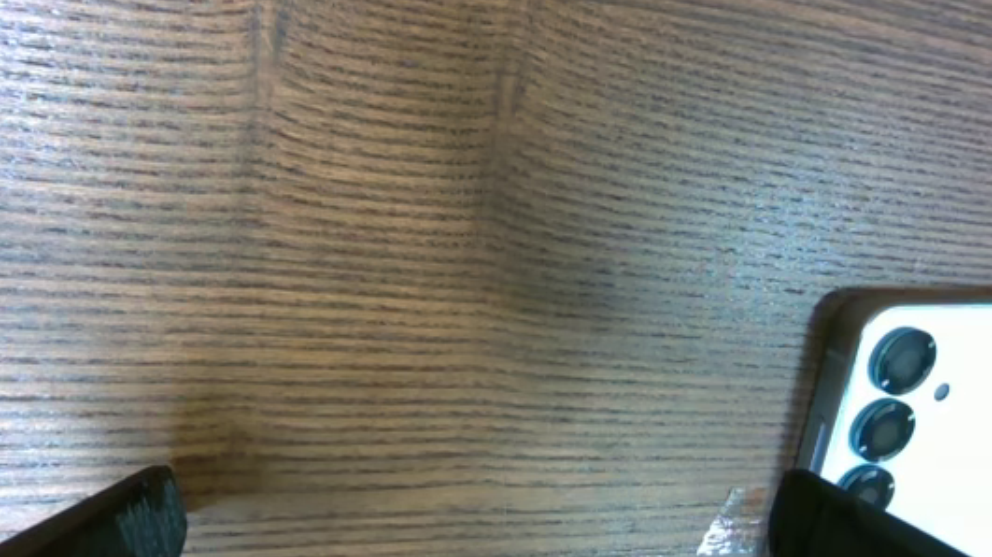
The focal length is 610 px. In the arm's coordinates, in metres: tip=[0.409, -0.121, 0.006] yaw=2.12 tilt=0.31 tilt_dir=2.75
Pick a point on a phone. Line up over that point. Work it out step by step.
Phone: pixel (953, 374)
Where the gripper would land: (458, 445)
Error right in the picture ~ 0.109 m
Error up in the picture ~ 0.005 m
Picture right, in the arm's axes = (cos(yaw), sin(yaw)) = (cos(2.12), sin(2.12)) = (-0.522, 0.853)
Picture up, in the arm's axes = (-sin(yaw), cos(yaw)) = (-0.853, -0.522)
Move = error right * picture right + error up * picture up = 0.109 * (-0.522, 0.853) + 0.005 * (-0.853, -0.522) = (-0.061, 0.090) m
Target = tip + move = (0.409, -0.121) + (-0.061, 0.090) = (0.348, -0.031) m
Length of the move = sqrt((-0.061)**2 + 0.090**2) = 0.109 m
Lined up before moving (within 0.02 m)? 0.109 >= 0.02, so no
